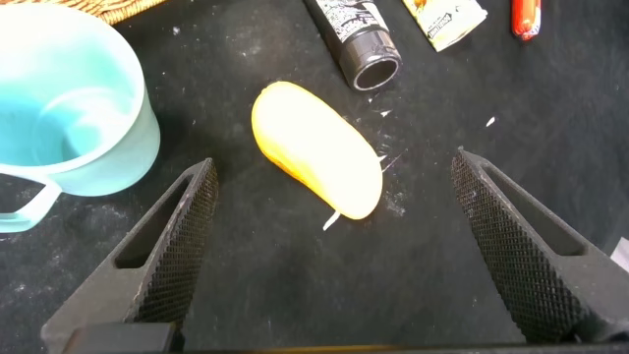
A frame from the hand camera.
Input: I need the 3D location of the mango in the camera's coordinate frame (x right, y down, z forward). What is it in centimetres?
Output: (0.6, -1.9, 22.2)
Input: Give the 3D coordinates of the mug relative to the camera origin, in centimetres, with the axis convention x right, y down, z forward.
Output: (-15.9, -4.4, 20.8)
